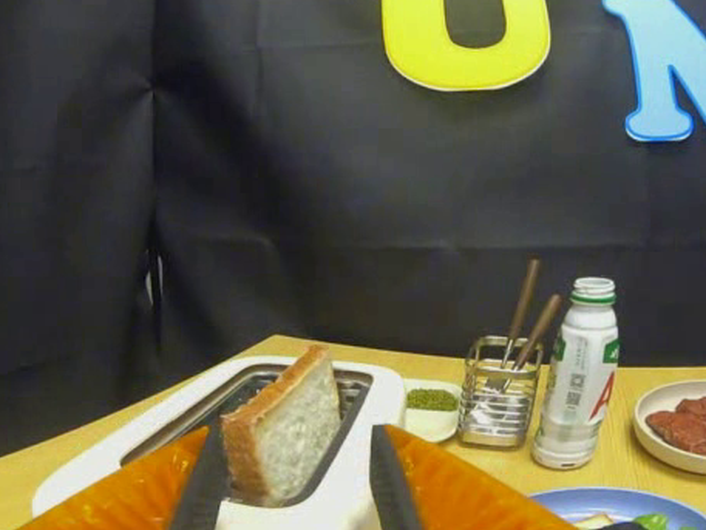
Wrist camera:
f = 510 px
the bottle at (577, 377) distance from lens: 402mm
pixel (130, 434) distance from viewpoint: 212mm
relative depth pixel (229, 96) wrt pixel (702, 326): 192mm
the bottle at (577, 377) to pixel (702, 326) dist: 450mm
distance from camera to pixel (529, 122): 721mm
